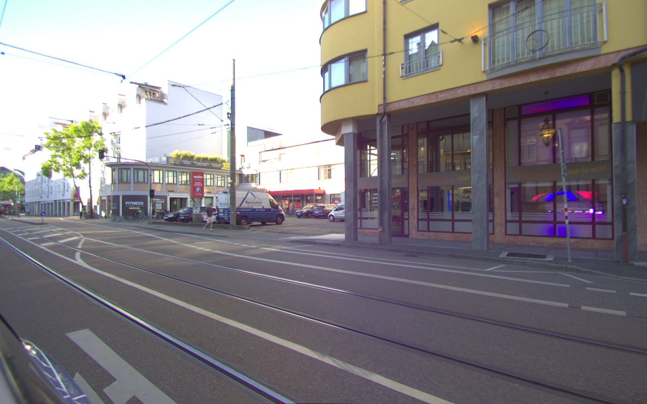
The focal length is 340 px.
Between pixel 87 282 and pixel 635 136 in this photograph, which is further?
pixel 635 136

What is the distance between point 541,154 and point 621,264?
4694 millimetres

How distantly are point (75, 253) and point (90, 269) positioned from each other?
18.2 feet

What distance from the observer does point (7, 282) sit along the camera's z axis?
25.3 ft

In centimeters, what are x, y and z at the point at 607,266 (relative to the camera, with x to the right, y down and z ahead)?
(762, 167, 888)

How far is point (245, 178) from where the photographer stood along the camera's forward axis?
162ft

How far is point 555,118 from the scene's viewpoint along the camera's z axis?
11.8m

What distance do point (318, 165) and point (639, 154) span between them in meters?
35.1

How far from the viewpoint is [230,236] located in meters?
22.3

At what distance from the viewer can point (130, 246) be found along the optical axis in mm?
16733

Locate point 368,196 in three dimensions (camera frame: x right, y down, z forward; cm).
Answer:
(270, -22, 1822)

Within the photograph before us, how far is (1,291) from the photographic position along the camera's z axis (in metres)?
6.81

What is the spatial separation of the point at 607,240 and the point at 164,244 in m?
19.1

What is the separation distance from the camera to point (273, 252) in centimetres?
1383

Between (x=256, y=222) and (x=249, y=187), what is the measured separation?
2796 centimetres

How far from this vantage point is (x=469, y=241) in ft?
44.3

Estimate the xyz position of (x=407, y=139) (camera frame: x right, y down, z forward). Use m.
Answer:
(4.57, -3.06, 17.19)

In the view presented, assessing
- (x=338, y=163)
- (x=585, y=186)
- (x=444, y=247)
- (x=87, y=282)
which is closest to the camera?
(x=87, y=282)

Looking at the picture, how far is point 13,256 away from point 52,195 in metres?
82.0

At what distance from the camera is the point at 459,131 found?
13943mm

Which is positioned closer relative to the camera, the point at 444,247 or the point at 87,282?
the point at 87,282

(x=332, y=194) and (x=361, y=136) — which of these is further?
(x=332, y=194)

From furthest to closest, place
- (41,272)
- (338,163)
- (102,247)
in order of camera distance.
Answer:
(338,163) > (102,247) > (41,272)
